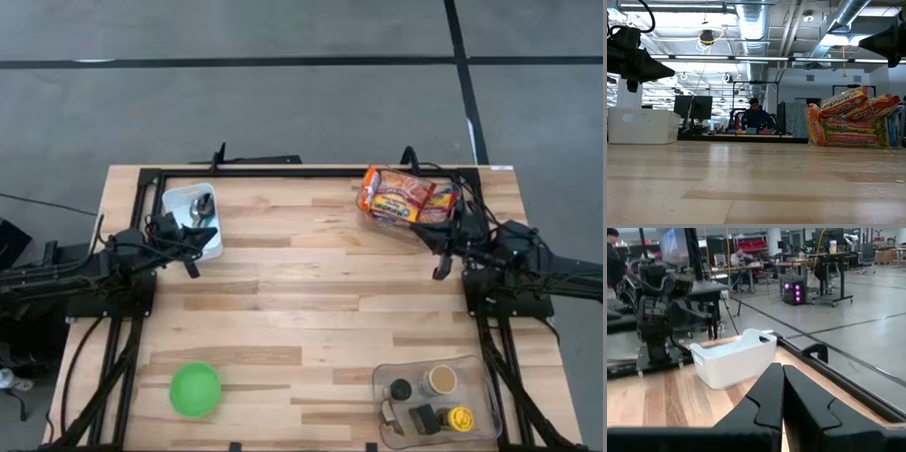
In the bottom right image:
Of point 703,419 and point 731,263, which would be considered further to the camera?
point 731,263

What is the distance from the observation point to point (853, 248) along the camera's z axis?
19.106 ft

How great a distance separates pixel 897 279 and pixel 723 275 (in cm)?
426.6

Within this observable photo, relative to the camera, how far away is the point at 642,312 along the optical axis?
524 millimetres

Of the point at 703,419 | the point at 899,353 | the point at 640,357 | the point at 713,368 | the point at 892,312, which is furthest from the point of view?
the point at 892,312

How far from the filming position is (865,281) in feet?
21.17

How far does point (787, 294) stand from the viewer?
535.4 cm

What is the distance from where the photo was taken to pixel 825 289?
5.31 meters

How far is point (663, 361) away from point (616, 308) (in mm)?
667

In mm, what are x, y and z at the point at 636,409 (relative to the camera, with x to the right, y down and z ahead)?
(-253, 147, 553)

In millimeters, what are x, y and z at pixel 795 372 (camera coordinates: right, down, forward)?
(14, 12, 93)

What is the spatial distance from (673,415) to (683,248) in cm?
82.0

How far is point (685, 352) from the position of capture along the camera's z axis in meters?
0.79

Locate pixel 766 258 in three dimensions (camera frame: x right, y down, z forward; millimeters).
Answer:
(207, -1768, 5572)

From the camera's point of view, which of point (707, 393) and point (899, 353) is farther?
point (899, 353)

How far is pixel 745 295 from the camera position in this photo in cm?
632.1

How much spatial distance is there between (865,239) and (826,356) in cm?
599.7

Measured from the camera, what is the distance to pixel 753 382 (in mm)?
618

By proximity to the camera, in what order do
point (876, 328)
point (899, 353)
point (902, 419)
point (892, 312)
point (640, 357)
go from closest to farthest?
point (902, 419) → point (640, 357) → point (899, 353) → point (876, 328) → point (892, 312)

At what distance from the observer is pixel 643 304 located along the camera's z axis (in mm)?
521

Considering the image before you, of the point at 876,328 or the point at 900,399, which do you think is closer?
the point at 900,399

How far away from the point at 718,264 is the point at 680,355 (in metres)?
4.97

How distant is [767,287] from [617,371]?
5813mm
